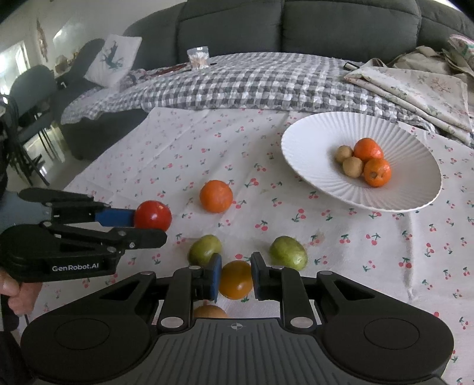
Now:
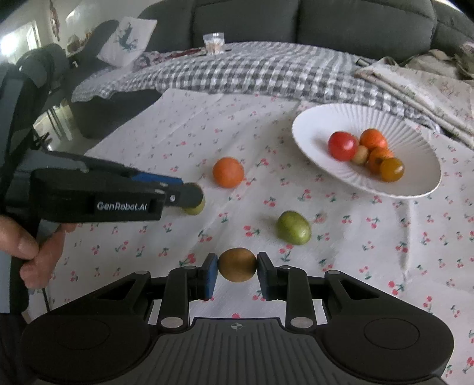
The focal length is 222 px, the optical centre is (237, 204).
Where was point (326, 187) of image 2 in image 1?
[320, 205]
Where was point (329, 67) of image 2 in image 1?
[316, 74]
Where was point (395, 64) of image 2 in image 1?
[382, 65]
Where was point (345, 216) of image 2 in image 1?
[343, 235]
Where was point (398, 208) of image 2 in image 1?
[398, 220]
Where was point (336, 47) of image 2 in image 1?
[323, 52]
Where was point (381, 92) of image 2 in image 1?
[371, 96]
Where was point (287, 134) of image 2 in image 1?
[276, 148]
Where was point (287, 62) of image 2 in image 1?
[273, 72]
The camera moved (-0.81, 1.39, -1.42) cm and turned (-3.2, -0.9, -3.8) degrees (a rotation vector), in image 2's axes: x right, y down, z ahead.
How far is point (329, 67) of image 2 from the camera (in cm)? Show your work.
In image 1: (316, 74)
Lens distortion: too large to triangulate
Depth by eye ≈ 42.0 cm
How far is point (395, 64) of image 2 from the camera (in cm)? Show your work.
In image 1: (382, 65)
Lens distortion: too large to triangulate
Depth by eye ≈ 45.6 cm
